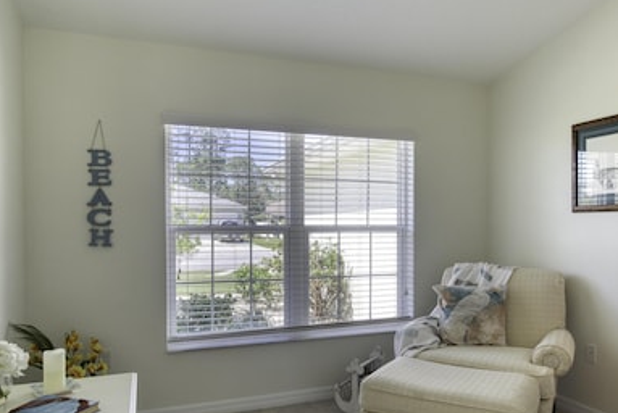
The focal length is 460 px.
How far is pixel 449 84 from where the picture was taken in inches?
140

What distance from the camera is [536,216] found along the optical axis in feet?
10.4

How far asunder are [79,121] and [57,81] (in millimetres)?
244

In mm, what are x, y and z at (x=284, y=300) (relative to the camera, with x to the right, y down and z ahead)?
(-159, 645, 3134)

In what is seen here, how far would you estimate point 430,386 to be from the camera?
2057 mm

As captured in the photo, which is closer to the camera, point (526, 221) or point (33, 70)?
point (33, 70)

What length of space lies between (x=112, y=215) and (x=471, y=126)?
266 centimetres

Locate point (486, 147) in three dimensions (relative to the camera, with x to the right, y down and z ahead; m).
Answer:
(1.42, -0.46, 3.65)

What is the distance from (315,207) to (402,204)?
702 mm

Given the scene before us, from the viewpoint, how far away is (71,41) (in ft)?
8.95

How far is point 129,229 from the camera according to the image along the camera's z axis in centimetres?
279

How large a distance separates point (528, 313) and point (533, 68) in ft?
5.59

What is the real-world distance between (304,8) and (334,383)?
2395mm

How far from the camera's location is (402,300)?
3.44 m

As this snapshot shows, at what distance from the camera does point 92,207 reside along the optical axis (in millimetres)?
2733

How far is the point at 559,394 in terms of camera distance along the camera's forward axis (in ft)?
9.84

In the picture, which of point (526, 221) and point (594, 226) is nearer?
point (594, 226)

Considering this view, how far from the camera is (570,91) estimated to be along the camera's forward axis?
2936mm

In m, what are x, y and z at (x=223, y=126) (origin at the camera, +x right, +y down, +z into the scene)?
(-0.53, -0.50, 2.97)

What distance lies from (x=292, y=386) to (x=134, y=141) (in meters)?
1.86
